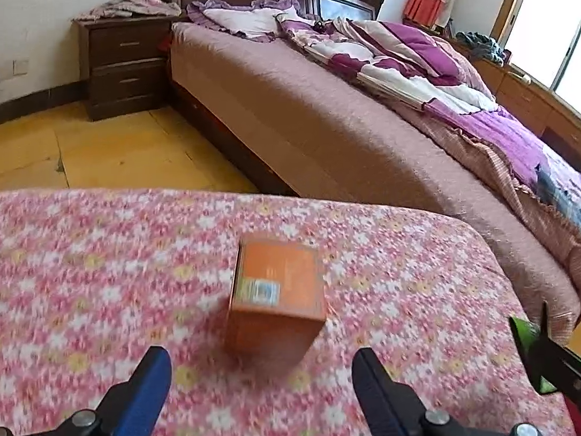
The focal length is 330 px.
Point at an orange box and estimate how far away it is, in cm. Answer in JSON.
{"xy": [276, 313], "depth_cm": 14.3}
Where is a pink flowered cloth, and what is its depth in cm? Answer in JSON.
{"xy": [27, 302], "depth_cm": 16.5}
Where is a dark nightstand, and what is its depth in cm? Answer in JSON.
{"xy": [122, 61], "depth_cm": 121.5}
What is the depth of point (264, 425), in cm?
15.4
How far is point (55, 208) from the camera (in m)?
0.215
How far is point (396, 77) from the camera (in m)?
0.877
